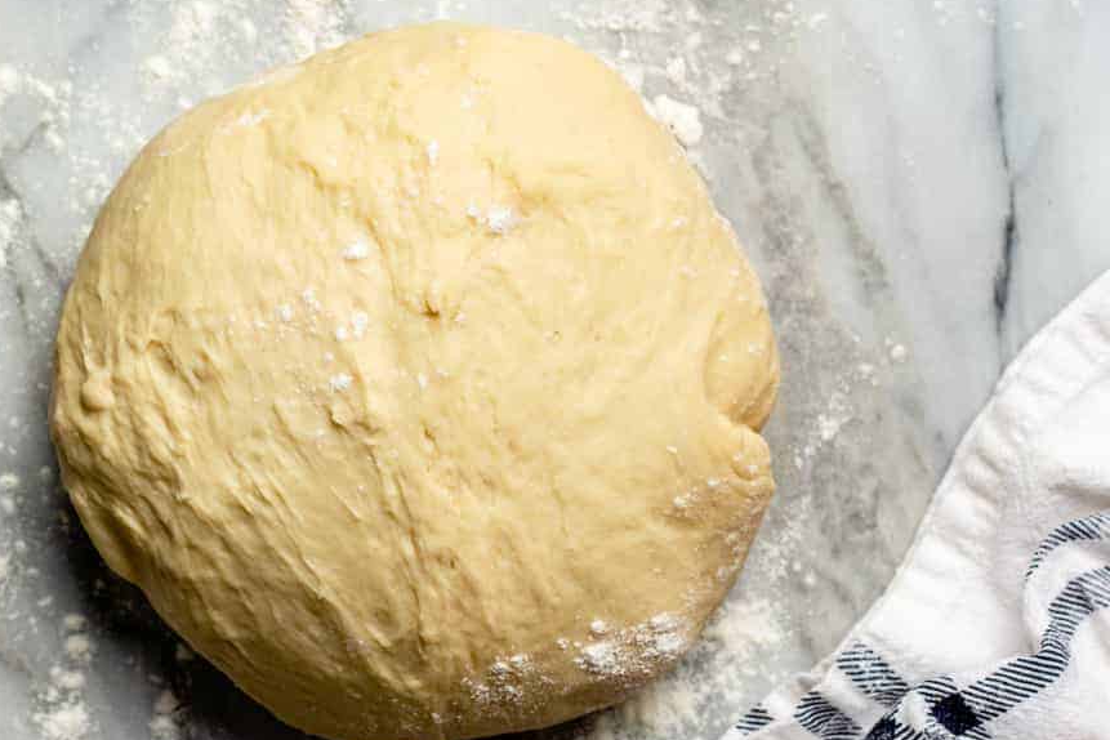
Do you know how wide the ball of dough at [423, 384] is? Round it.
17 centimetres

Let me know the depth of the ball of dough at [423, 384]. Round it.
55 centimetres

